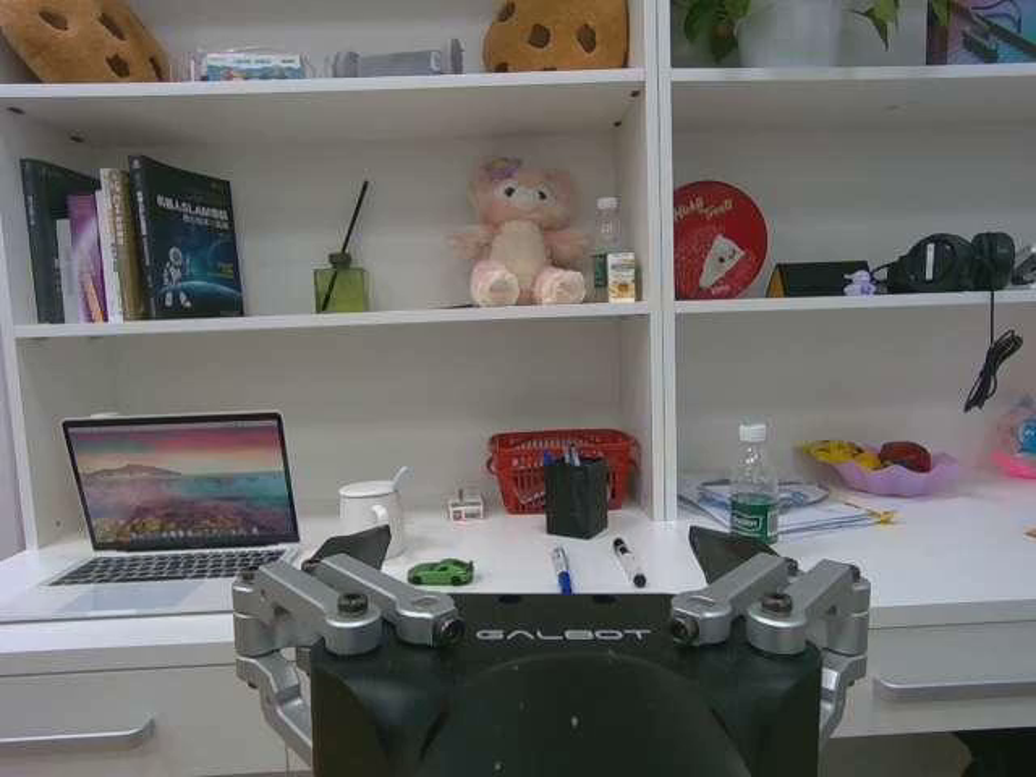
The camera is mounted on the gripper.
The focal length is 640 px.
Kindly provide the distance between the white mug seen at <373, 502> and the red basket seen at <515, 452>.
around 0.255 m

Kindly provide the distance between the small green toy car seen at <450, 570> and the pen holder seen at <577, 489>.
around 0.237 m

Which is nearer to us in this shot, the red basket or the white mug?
the white mug

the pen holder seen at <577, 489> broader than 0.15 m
no

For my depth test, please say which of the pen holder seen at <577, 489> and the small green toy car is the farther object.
the pen holder

